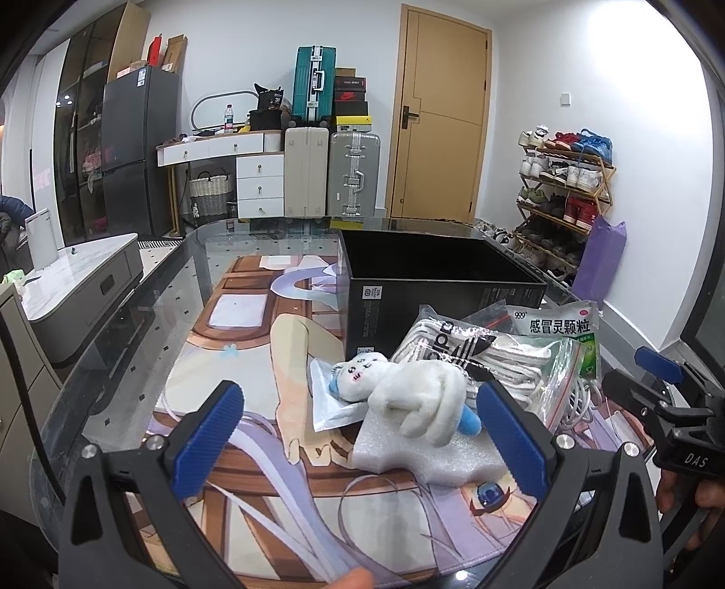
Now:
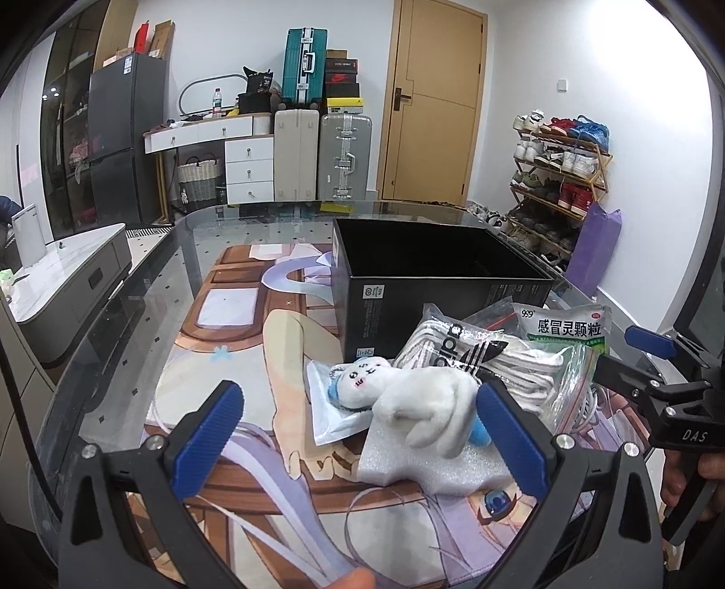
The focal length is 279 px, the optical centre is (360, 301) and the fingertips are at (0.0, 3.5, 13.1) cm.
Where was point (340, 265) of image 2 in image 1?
[345, 274]
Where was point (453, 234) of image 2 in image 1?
[452, 244]
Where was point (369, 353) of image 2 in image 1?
[369, 351]
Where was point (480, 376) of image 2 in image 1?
[468, 369]
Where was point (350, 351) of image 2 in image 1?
[350, 350]
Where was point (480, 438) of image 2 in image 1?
[469, 428]
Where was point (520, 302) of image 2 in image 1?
[513, 305]
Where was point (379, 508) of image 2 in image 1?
[372, 494]
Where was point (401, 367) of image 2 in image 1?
[397, 362]
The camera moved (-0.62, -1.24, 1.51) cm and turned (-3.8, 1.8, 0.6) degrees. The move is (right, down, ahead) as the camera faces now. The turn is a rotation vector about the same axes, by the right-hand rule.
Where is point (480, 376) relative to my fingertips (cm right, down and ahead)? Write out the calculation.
In image 1: (468, 369)
Lens distortion: too large to triangulate
Estimated depth ≈ 13.6 cm
Right of the camera ≈ 6.4 cm
Down from the camera ≈ 4.1 cm
From the fingertips = (right, down, depth) - fingertips = (6.4, 4.1, 13.6) - (0.0, 3.5, 13.1) = (6.4, 0.6, 0.5) cm
Between the fingers? no
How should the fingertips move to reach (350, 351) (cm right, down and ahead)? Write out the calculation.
In image 1: (350, 350)
Lens distortion: small
Corrected for the turn = (350, 350) rotated by (3.8, -1.8, -0.6) degrees = (342, 331)
Disparity in y = 331 - 351 = -20 px
Pixels from centre = 331 - 301 = 30 px
Depth = (focal length × move down - pixels from centre × move ahead) / disparity = (279 × (-1.24) - 30 × 1.51) / (-20) = (-345.96 - 45.3) / (-20) = -391.26 / (-20) = 19.6 cm
Right of the camera = (x - centre x) × depth / focal length = (350 - 360) × 19.6 / 279 = -0.7 cm
Down from the camera = (y - centre y) × depth / focal length = (351 - 301) × 19.6 / 279 = 3.5 cm
From the fingertips = (right, down, depth) - fingertips = (-0.7, 3.5, 19.6) - (0.0, 3.5, 13.1) = (-0.7, 0.0, 6.5) cm
Between the fingers? no
